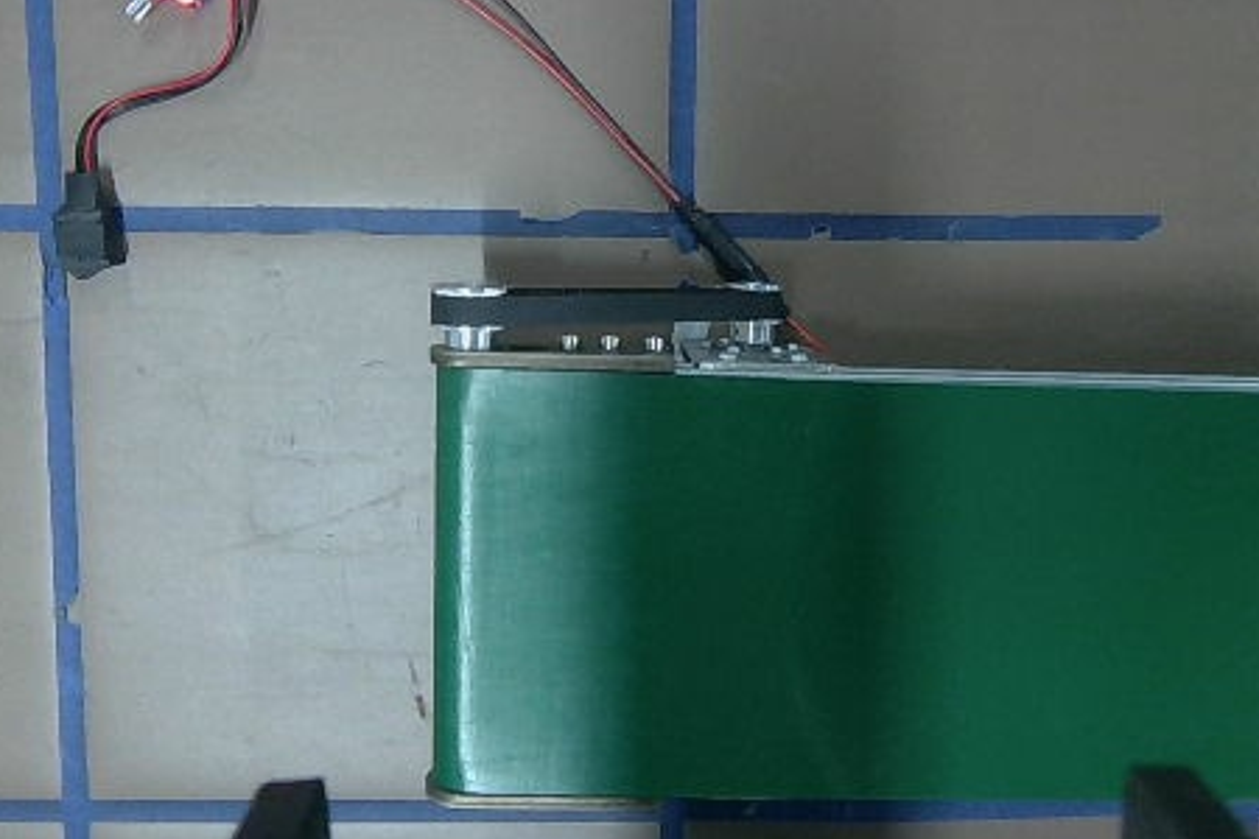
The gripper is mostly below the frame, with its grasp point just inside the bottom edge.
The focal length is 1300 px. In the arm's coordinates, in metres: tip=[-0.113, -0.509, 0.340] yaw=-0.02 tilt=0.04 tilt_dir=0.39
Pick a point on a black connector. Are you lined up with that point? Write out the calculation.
Black connector: pixel (88, 222)
Spot straight below the gripper: (625, 434)
Gap right in the image ~ -0.194 m
Gap up in the image ~ 0.073 m
Image right, in the arm's axes = (cos(yaw), sin(yaw)) = (cos(-0.02), sin(-0.02)) = (1.000, -0.020)
Image up, in the arm's axes = (-sin(yaw), cos(yaw)) = (0.020, 1.000)
Move = gap right * image right + gap up * image up = -0.194 * (1.000, -0.020) + 0.073 * (0.020, 1.000) = (-0.193, 0.077) m
Goal = tip + move = (-0.113, -0.509) + (-0.193, 0.077) = (-0.306, -0.432) m
Distance to move = sqrt((-0.193)**2 + 0.077**2) = 0.208 m
Lined up (within 0.02 m)? 0.208 >= 0.02, so no
